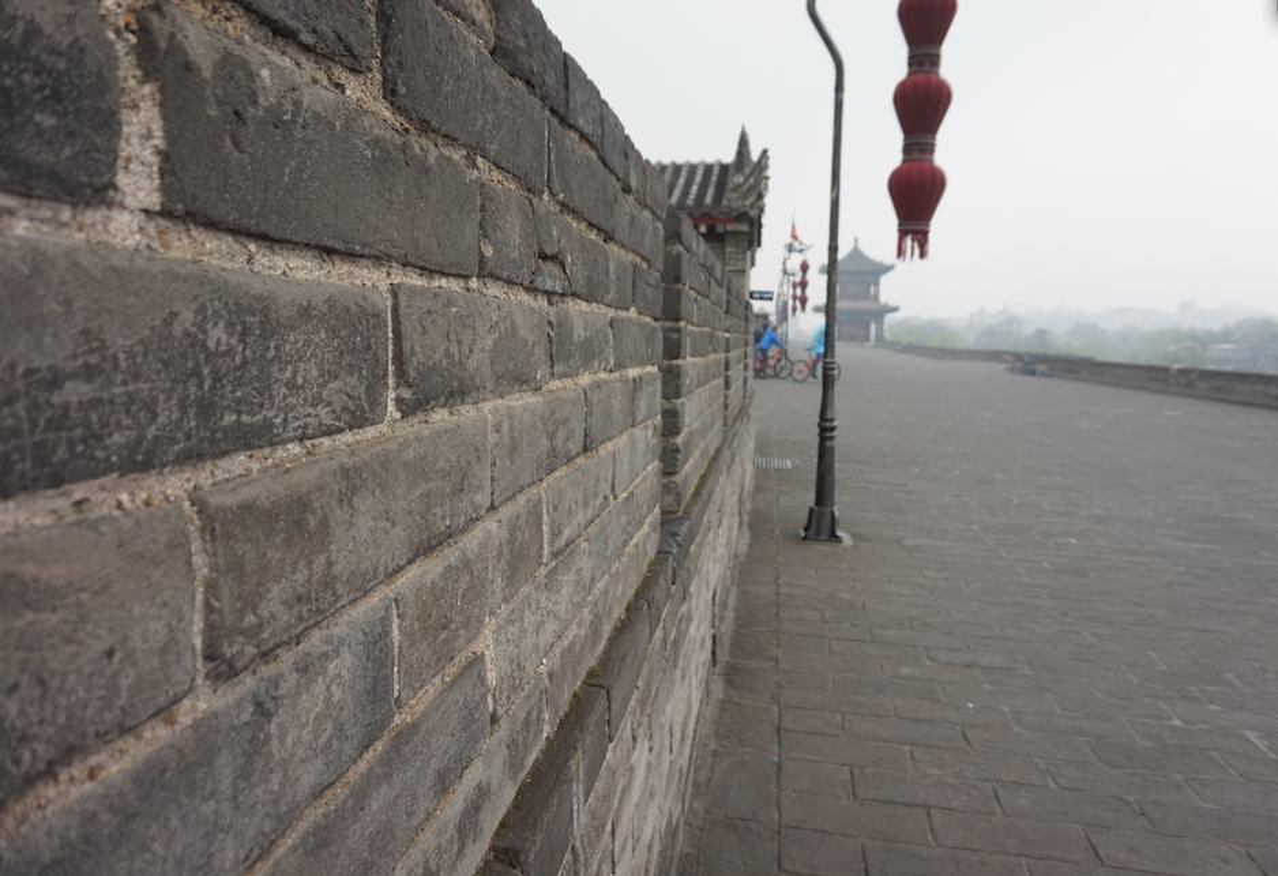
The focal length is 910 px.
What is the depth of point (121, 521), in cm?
104.5
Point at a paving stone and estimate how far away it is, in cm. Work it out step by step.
Position in the image: (1010, 837)
Endpoints: (932, 824), (1090, 848)
Size in pixels = √((1090 − 932)² + (848 − 824)²) = 160 px
Actual size ≈ 44.6 cm
Distance from the camera = focal length × actual size ÷ size in pixels = 910 × 44.6 ÷ 160 = 253.7 cm
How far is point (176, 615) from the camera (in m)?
1.074
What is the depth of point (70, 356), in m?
1.024
